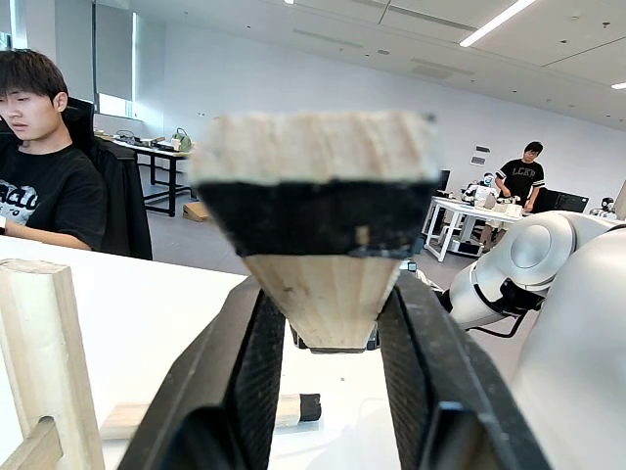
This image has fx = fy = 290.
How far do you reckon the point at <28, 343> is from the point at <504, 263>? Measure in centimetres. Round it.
41
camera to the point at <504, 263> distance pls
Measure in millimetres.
331
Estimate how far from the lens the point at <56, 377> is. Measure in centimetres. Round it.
18
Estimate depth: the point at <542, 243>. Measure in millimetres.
298
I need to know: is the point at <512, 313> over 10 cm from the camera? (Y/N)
Y
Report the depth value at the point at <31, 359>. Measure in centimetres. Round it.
17
